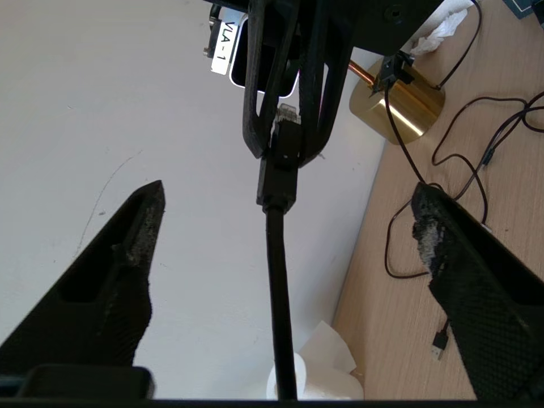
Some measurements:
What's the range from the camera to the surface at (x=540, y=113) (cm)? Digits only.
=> 46.3
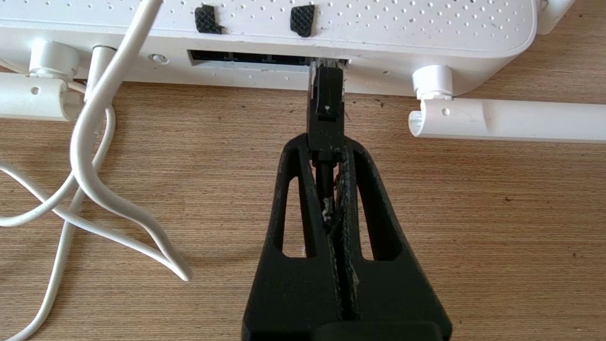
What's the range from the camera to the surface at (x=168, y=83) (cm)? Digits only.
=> 14.9
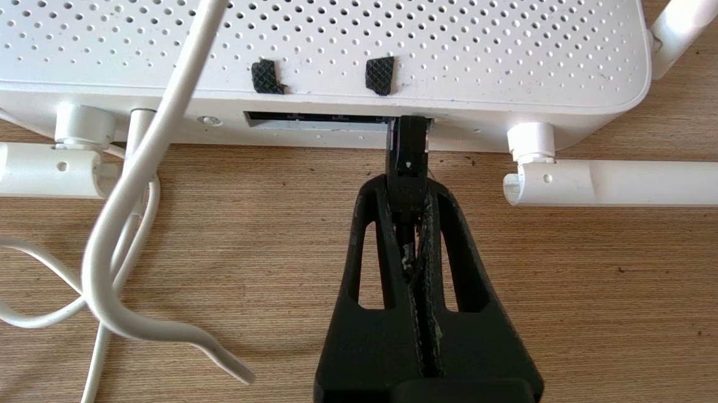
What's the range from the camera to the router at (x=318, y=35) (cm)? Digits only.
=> 11.0
